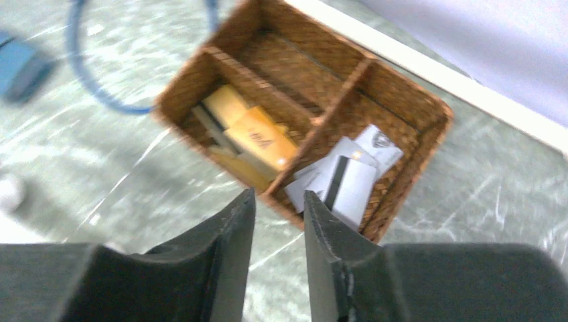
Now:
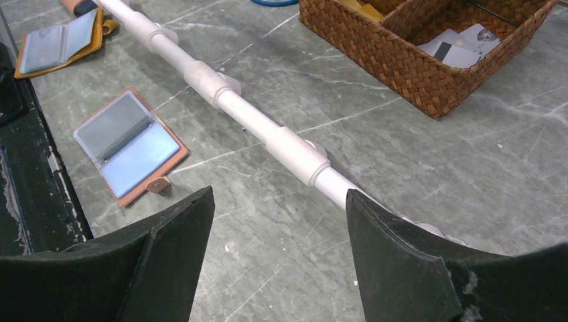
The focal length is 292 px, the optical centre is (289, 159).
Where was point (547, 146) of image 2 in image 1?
hidden
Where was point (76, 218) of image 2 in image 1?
out of view
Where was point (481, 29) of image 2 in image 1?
[375, 131]
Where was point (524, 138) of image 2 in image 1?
hidden
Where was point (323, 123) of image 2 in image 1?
hidden
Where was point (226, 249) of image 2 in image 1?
out of view
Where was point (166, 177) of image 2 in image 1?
out of view
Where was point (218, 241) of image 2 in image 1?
out of view
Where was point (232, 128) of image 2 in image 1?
hidden
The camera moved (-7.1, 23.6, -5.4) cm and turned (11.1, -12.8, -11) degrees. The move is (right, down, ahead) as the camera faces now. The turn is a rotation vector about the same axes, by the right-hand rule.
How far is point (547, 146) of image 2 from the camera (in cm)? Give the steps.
In image 1: hidden, so can't triangulate
Depth by eye ≈ 31.4 cm
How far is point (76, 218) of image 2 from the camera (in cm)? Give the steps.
In image 1: out of view, so can't triangulate
Depth by eye ≈ 36.0 cm
